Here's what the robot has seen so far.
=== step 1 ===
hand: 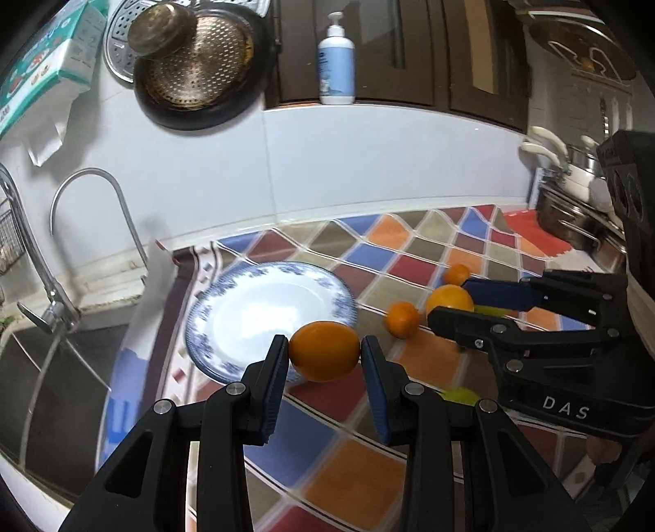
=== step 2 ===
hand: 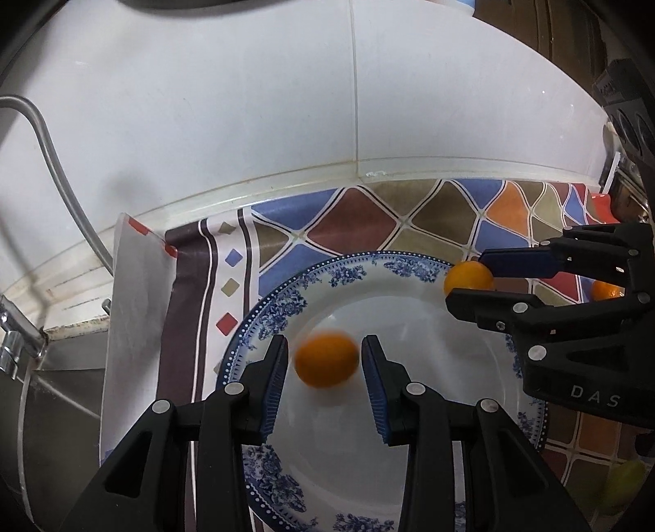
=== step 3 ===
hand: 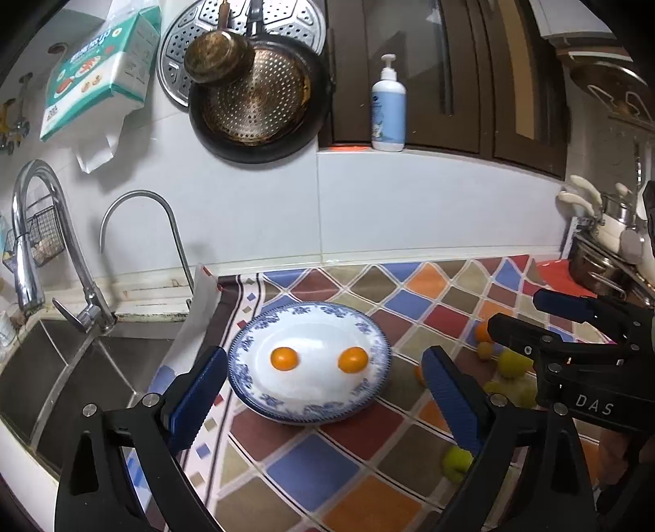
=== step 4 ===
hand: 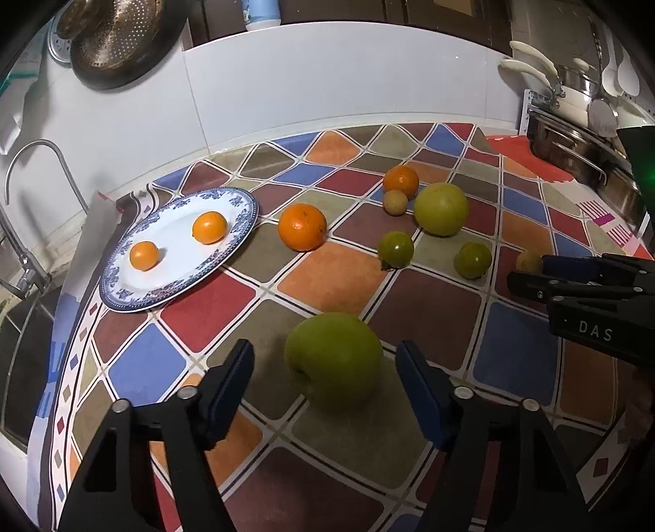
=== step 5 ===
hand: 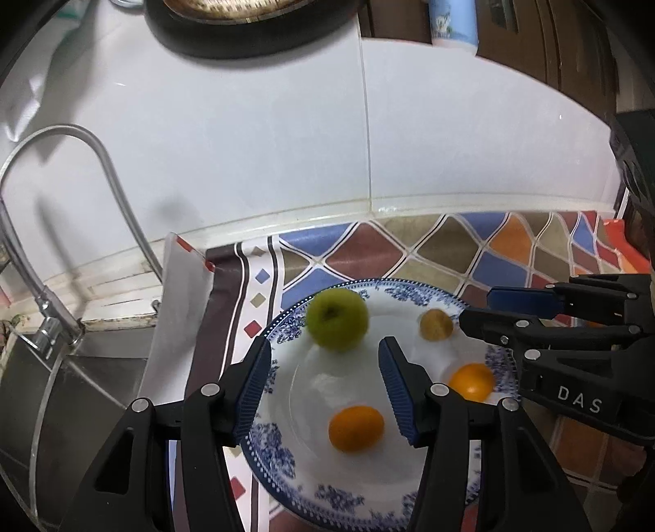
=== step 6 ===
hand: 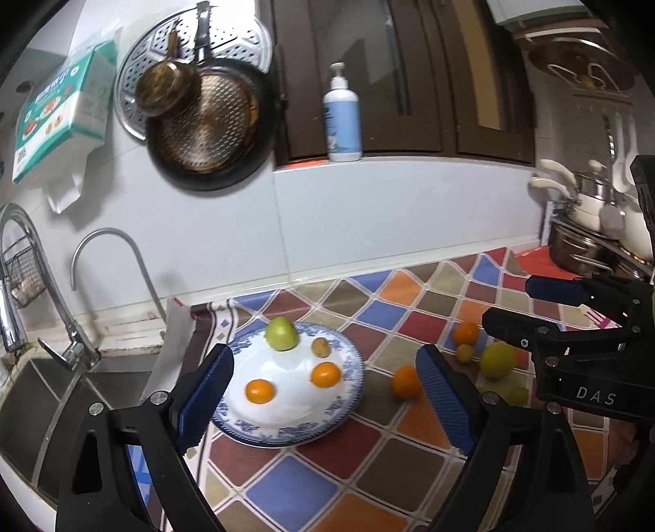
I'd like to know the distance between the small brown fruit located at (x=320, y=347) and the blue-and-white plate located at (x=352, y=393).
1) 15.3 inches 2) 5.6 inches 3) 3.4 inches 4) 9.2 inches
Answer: 3
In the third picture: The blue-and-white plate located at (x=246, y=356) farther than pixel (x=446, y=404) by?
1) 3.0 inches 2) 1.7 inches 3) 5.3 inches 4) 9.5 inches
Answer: 4
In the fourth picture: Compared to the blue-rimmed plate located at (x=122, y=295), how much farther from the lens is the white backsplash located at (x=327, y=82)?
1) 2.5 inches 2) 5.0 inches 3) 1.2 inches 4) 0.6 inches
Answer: 2
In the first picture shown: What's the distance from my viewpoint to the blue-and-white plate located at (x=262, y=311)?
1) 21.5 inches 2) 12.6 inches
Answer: 2
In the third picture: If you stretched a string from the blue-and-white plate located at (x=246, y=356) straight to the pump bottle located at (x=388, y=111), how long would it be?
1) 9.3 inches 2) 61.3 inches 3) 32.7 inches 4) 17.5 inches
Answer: 4
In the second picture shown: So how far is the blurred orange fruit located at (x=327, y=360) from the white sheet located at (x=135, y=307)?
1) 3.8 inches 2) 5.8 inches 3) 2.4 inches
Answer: 2
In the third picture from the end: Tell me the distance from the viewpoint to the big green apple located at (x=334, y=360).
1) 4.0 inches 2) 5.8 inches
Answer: 1
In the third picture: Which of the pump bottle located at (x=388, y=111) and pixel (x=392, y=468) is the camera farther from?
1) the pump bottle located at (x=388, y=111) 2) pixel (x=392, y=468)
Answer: 1
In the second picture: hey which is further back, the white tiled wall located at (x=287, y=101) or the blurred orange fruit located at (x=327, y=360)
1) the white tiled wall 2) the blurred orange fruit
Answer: 1
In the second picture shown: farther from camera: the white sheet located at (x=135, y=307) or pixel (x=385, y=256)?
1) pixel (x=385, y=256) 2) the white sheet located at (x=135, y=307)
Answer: 1
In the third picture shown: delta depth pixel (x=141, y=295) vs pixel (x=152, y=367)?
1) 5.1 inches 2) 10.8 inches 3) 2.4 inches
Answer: 1
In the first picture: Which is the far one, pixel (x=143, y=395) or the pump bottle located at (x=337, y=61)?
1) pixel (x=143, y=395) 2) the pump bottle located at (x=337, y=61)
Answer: 2
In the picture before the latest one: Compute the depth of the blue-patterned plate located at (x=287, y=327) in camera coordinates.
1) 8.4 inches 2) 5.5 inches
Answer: 1
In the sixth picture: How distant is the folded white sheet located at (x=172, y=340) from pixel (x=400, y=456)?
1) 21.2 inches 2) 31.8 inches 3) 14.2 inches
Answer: 3
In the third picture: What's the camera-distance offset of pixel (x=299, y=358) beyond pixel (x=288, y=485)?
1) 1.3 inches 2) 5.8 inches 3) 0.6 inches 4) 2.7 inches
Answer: 2
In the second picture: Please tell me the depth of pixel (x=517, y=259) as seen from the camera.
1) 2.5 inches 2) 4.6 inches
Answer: 2
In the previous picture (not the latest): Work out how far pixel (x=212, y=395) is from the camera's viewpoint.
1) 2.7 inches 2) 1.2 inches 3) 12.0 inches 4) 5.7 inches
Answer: 1
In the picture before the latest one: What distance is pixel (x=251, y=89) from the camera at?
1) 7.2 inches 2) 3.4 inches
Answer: 1
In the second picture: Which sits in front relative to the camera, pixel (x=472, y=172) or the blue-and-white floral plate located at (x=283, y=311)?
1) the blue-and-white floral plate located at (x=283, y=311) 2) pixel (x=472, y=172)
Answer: 1
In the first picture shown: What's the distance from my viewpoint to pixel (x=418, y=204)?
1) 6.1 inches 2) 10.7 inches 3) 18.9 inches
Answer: 3
